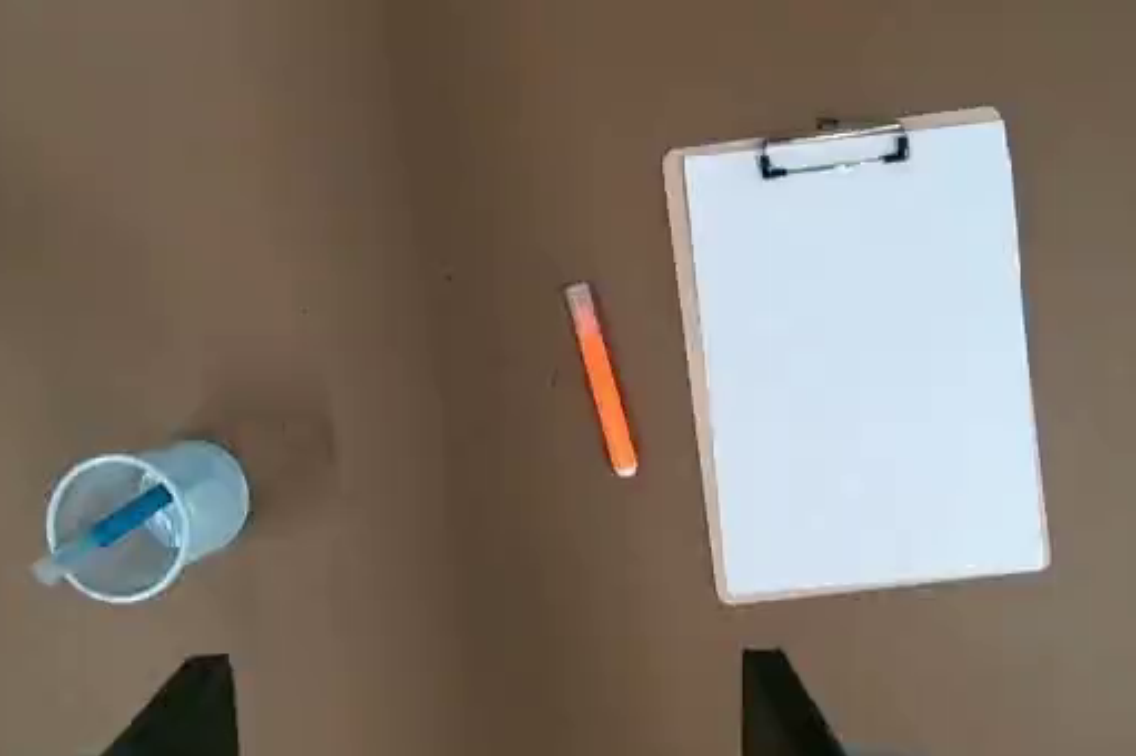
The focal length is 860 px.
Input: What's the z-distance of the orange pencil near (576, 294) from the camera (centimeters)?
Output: about 58.5 cm
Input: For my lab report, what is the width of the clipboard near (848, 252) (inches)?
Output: about 8.8 in
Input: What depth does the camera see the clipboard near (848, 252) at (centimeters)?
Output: about 57.5 cm
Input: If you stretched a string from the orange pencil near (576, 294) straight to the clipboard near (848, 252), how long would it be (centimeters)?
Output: about 18.3 cm
